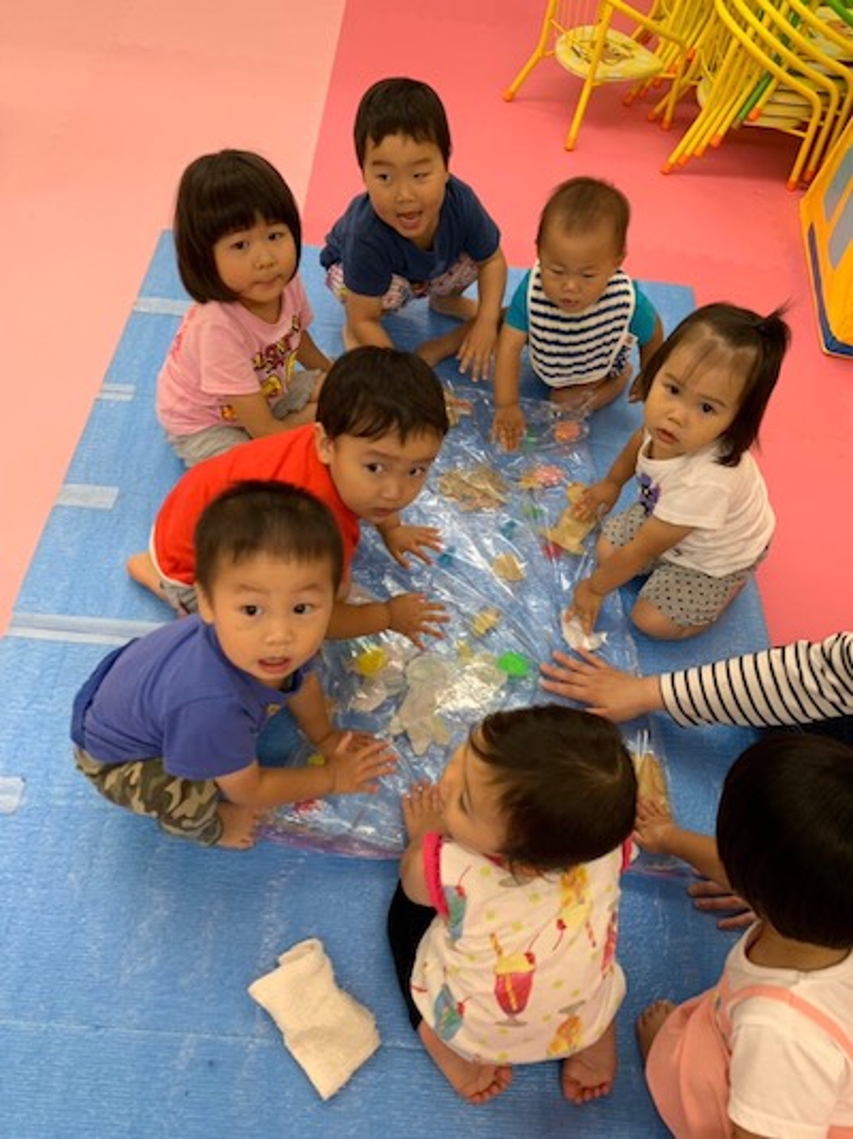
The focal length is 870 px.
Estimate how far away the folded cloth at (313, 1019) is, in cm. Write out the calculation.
Opposite edges: (278, 958), (356, 1072)
Real size ≈ 21.8 cm
Apparent size = √((356 − 278)² + (1072 − 958)²) = 138 px
Distance from the camera = focal length × real size ÷ apparent size = 870 × 21.8 ÷ 138 = 137.4 cm
